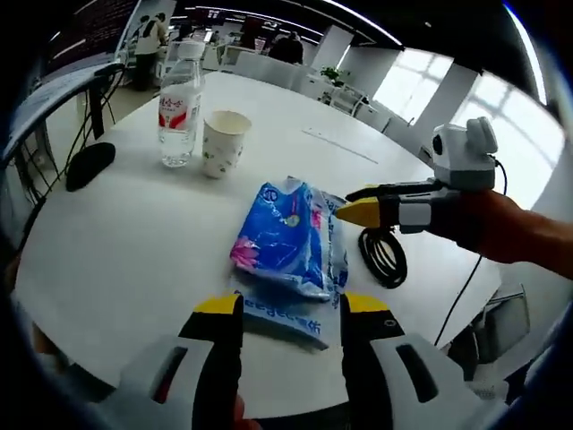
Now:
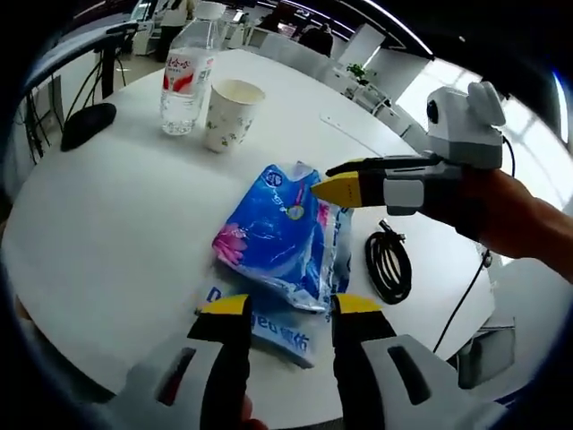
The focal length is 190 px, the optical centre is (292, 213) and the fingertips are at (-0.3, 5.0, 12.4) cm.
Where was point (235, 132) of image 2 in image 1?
[229, 159]
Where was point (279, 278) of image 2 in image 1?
[289, 274]
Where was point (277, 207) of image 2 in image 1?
[277, 218]
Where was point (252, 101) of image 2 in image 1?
[242, 131]
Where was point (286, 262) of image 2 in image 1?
[292, 262]
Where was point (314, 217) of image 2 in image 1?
[309, 222]
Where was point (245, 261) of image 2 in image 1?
[259, 265]
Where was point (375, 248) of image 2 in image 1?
[368, 242]
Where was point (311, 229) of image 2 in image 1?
[308, 233]
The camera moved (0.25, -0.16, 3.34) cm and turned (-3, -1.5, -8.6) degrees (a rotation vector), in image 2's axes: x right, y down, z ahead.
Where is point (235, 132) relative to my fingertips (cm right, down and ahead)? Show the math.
Same point in image 1: (229, 159)
Lens distortion: small
Corrected for the turn = (229, 159) rotated by (3, 1.5, 8.6) degrees = (243, 140)
Disparity in x = 243 - 235 = 8 px, too small to triangulate
Estimated depth: about 19.1 cm
Right of the camera: about -6.4 cm
Down from the camera: about -9.0 cm
From the fingertips = (right, down, depth) - fingertips = (-6.4, -9.0, 19.1) - (-0.3, 5.0, 12.4) = (-6.1, -14.0, 6.7) cm
Between the fingers? no
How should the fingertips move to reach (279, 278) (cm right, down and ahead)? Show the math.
Same point in image 1: (289, 274)
Lens distortion: small
Corrected for the turn = (289, 274) rotated by (3, 1.5, 8.6) degrees = (286, 262)
Disparity in y = 262 - 278 = -16 px
Pixels from centre = 262 - 213 = 49 px
Depth = (focal length * move down - pixels from centre * move ahead) / disparity = (190 * (-0.16) - 49 * 3.34) / (-16) = (-30.4 - 163.66) / (-16) = -194.06 / (-16) = 12.1 cm
Right of the camera: about -0.8 cm
Down from the camera: about 4.4 cm
From the fingertips = (right, down, depth) - fingertips = (-0.8, 4.4, 12.1) - (-0.3, 5.0, 12.4) = (-0.5, -0.6, -0.3) cm
Between the fingers? yes
